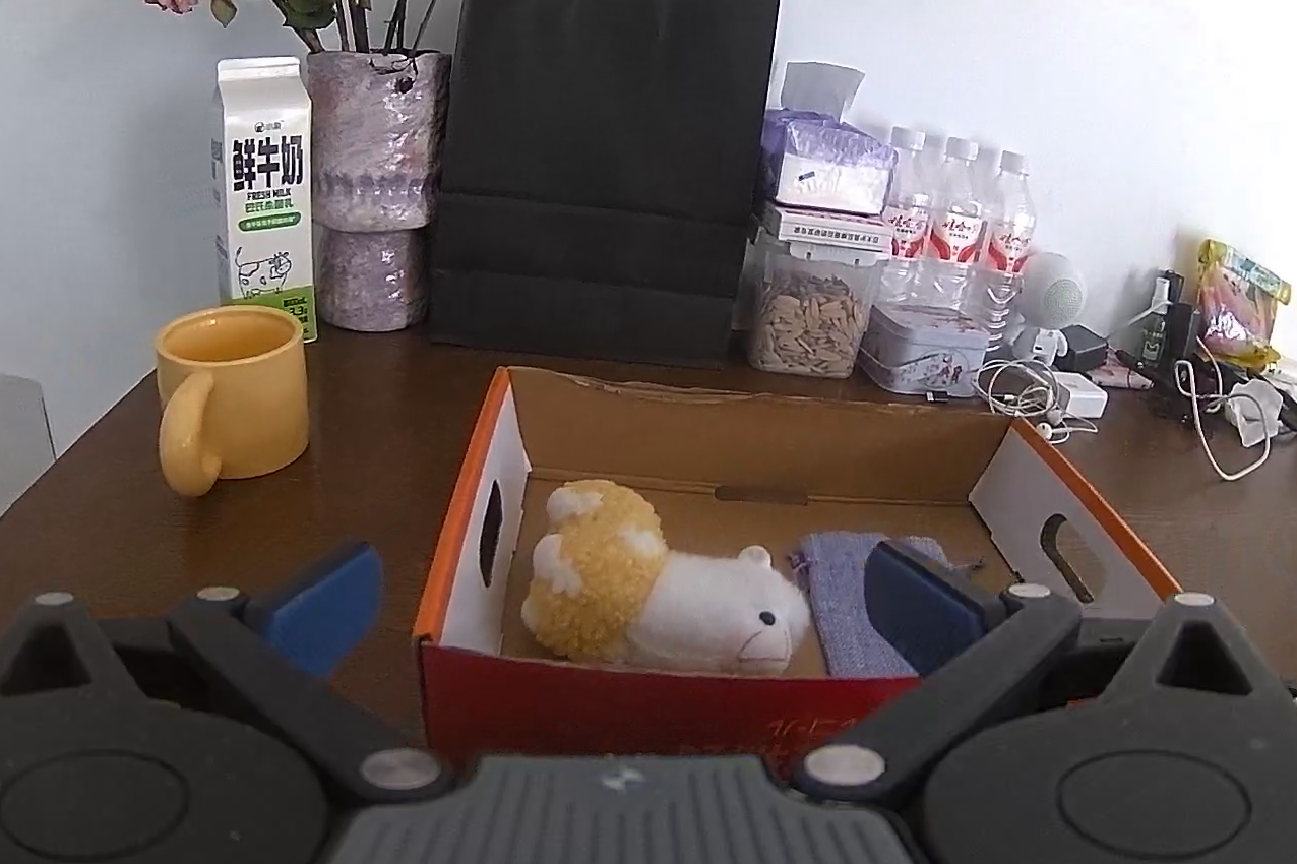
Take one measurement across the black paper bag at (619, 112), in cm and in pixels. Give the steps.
True size ≈ 24.9 cm
Opposite edges: (451, 91), (760, 130)
Size in the image = sqrt((760 - 451)^2 + (130 - 91)^2) = 311 px
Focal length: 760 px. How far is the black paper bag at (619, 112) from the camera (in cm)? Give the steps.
Depth = focal length * true size / size in the image = 760 * 24.9 / 311 = 60.8 cm
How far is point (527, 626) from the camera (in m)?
0.329
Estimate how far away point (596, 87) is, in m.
0.576
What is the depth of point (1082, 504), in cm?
36.2
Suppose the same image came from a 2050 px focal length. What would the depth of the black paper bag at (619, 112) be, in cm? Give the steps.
Depth = focal length * true size / size in the image = 2050 * 24.9 / 311 = 164.1 cm
